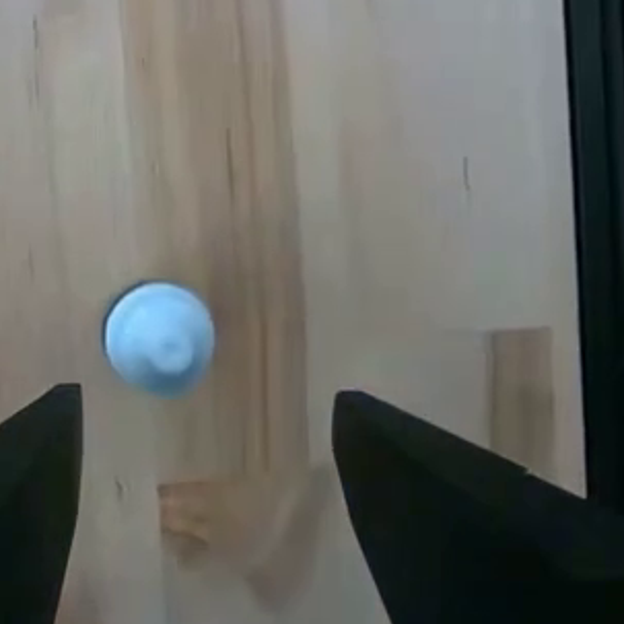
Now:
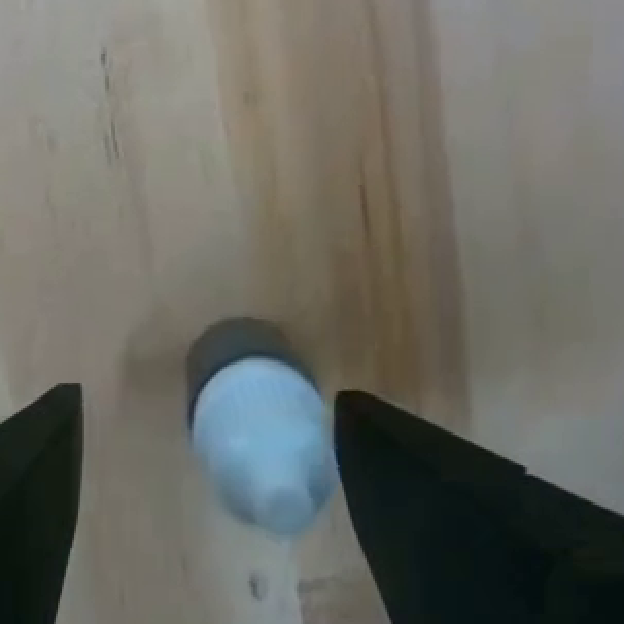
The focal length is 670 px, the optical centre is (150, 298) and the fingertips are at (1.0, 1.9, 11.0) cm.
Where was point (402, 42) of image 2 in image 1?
[262, 31]
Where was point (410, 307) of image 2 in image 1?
[263, 261]
